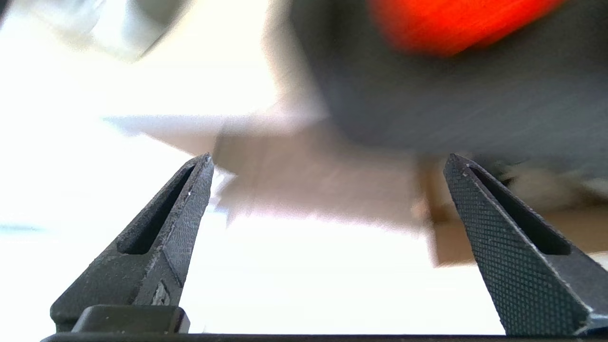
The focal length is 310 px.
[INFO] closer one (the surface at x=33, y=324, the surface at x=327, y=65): surface at x=327, y=65
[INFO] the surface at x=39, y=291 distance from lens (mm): 649
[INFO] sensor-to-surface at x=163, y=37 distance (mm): 269
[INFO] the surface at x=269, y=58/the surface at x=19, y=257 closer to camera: surface at x=269, y=58
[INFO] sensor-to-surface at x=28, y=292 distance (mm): 632
